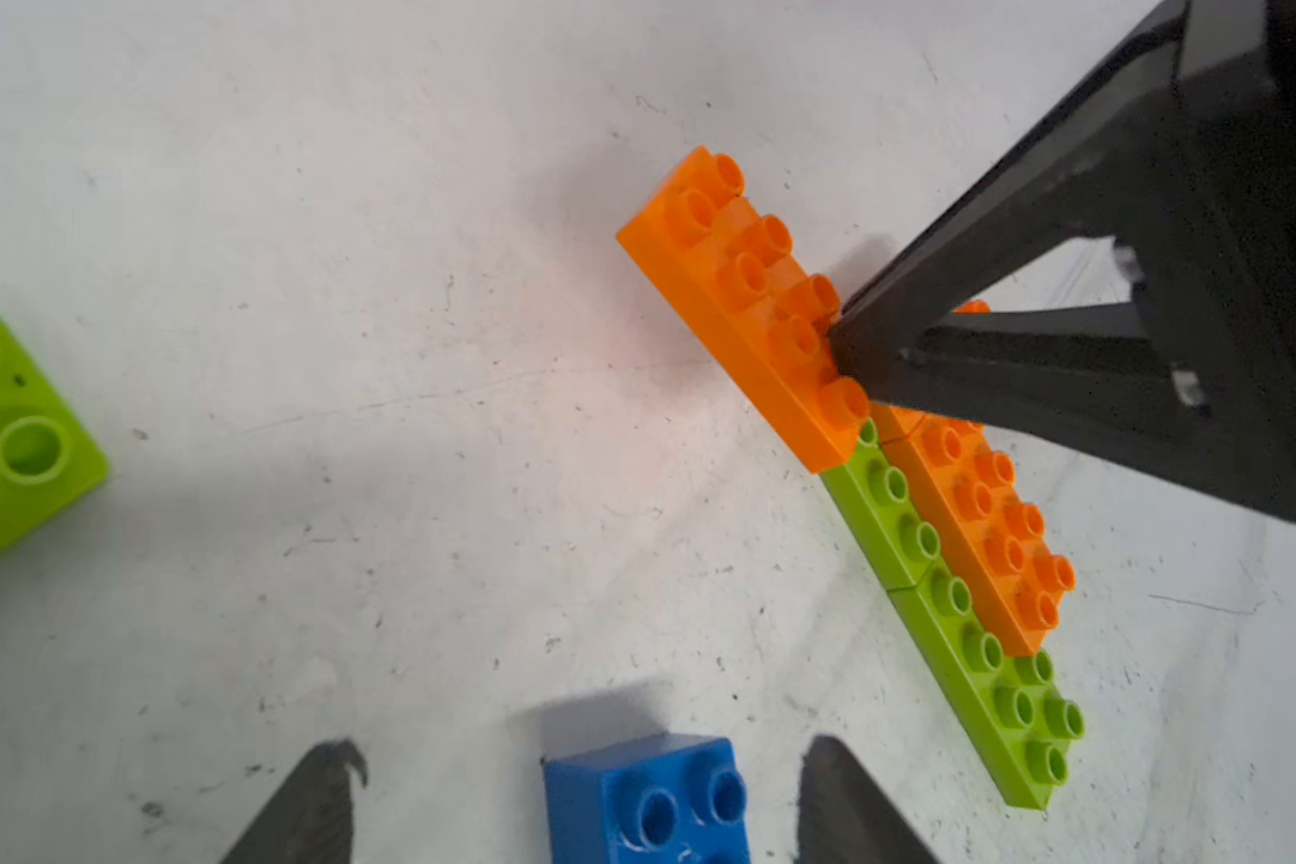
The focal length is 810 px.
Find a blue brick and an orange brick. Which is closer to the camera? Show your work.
Blue brick: at (645, 803), depth ≈ 13.6 cm
Orange brick: at (709, 248), depth ≈ 16.6 cm
Comparison: 13.6 < 16.6
Closer to the camera: blue brick
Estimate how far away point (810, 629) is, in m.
0.20
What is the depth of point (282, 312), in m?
0.15
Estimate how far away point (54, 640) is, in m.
0.12
